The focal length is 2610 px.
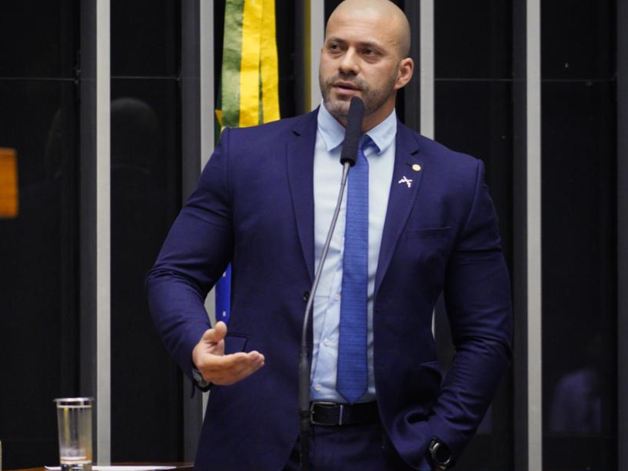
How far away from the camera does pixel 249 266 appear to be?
192 inches

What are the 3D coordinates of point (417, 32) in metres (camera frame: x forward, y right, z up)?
(10.01, 0.40, 0.78)

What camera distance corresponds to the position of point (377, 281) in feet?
15.7

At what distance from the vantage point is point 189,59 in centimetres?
989

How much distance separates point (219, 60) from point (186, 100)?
20 cm

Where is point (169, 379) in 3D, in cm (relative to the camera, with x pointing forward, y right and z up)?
(1012, -56, -56)

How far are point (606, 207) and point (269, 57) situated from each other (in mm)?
3130

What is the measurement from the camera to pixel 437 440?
15.8ft

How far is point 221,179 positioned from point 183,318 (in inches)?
18.2

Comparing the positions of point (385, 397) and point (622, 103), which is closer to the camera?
point (385, 397)

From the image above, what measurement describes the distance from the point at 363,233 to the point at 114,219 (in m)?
5.36

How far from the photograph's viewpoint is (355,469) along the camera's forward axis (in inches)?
182

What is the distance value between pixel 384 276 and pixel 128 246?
538cm

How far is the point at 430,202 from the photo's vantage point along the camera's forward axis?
4998 millimetres

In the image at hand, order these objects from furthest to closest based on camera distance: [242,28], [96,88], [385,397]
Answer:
[96,88] > [242,28] > [385,397]

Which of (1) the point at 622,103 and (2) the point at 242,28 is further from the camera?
(1) the point at 622,103

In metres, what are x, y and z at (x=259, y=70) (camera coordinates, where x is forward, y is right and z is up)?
(7.72, -0.16, 0.49)

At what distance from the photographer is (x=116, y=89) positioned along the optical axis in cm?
1012

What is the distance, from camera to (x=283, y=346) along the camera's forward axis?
15.7ft

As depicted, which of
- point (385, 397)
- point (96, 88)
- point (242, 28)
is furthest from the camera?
point (96, 88)

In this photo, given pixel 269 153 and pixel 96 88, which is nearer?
pixel 269 153

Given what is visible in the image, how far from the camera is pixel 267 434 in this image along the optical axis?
4728mm

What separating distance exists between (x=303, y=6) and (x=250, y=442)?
539 cm
